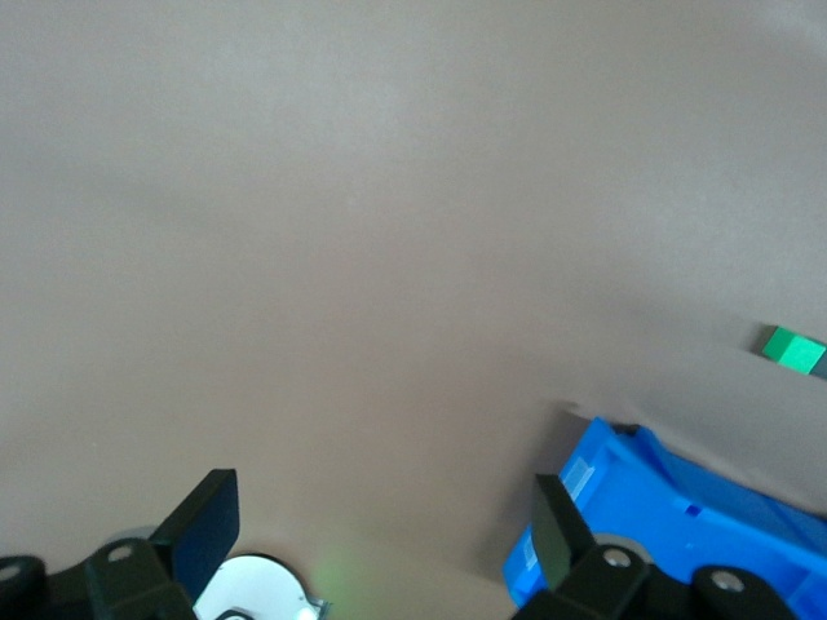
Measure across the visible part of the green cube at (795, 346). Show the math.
Actual size ≈ 3.3 cm
Edges: (788, 365), (800, 335)
Apparent size = √((800 - 788)² + (365 - 335)²) = 32 px
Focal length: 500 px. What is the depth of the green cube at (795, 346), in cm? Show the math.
Distance = focal length · actual size / apparent size = 500 · 3.3 / 32 = 51.6 cm
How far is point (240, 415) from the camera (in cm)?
62.7
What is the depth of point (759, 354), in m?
0.538
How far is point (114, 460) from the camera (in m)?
0.666
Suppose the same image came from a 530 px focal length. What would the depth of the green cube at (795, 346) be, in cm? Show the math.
Distance = focal length · actual size / apparent size = 530 · 3.3 / 32 = 54.7 cm
